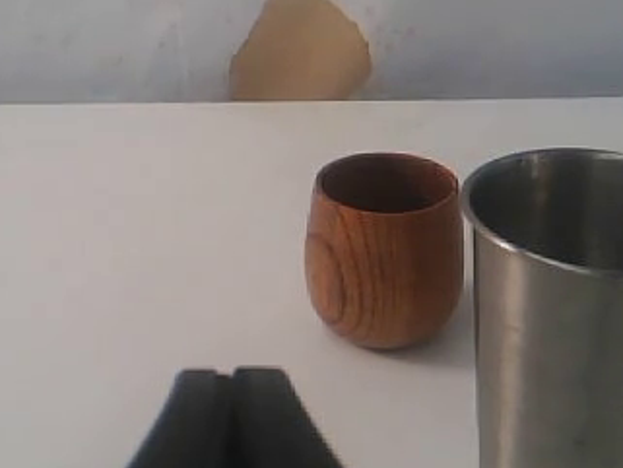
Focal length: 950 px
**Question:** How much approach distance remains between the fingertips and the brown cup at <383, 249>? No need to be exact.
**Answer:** about 27 cm

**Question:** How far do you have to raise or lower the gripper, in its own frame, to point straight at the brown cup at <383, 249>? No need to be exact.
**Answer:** down by 10 cm

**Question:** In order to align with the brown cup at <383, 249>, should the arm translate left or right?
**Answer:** right

